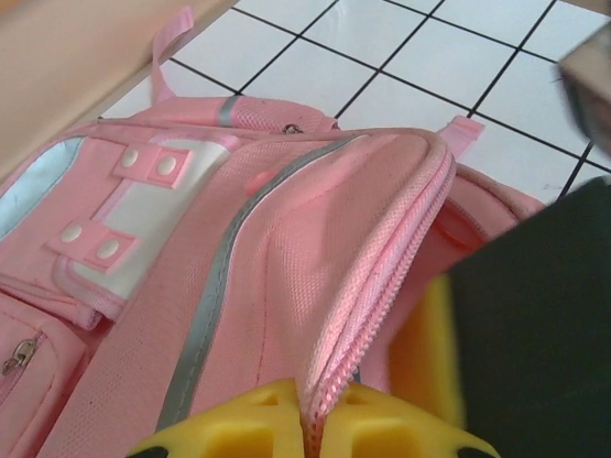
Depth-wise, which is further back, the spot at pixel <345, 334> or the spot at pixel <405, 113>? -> the spot at pixel <405, 113>
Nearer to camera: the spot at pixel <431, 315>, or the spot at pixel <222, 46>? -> the spot at pixel <431, 315>
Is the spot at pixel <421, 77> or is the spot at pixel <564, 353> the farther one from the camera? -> the spot at pixel <421, 77>
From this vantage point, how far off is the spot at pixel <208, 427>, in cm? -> 6.9cm
